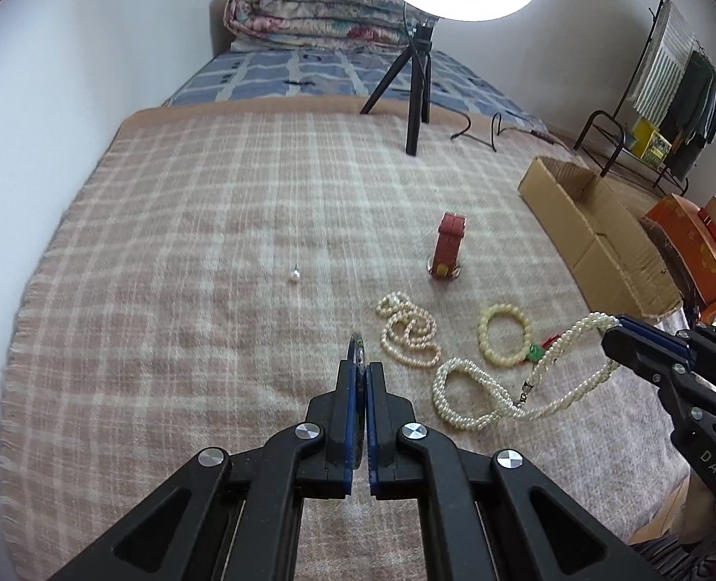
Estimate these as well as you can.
Query: Is a plaid blanket visible? Format: JSON
Result: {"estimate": true}
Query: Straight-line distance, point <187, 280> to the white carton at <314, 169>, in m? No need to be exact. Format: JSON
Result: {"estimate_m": null}
Query: distance from camera to point <459, 120>, in m? No need to be exact. Format: JSON
Result: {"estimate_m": 0.51}
